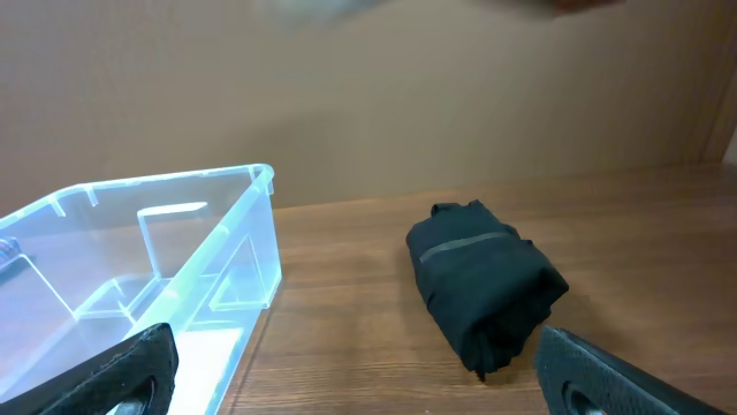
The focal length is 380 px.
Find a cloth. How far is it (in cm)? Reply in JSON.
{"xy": [492, 284], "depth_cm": 28.4}
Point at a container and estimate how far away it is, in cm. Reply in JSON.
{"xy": [142, 251], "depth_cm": 47.7}
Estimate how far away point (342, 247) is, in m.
0.504
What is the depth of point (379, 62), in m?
0.537
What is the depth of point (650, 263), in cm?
39.0
